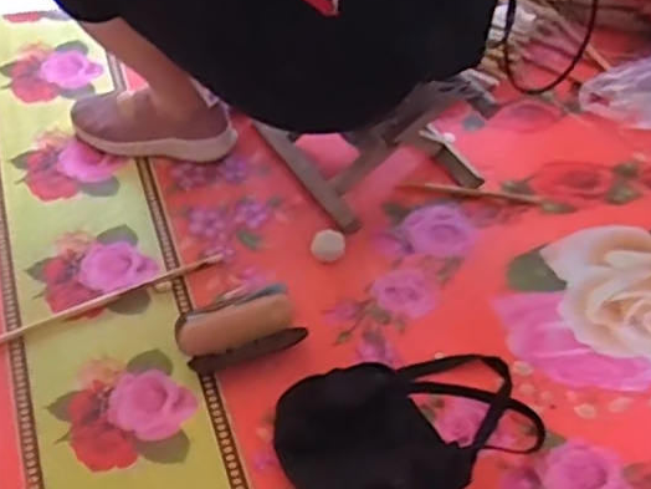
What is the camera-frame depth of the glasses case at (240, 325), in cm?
103.5
